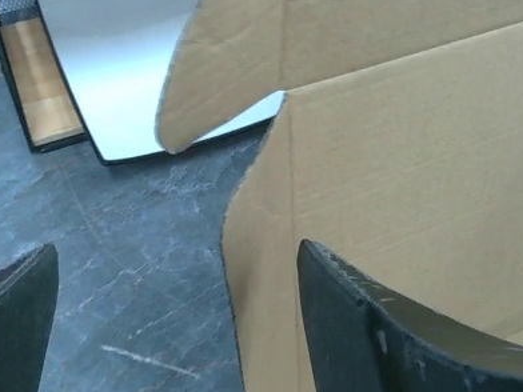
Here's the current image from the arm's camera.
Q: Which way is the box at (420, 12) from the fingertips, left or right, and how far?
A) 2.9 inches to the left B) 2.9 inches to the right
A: B
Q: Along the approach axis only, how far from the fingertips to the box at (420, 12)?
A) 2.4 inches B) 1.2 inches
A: A
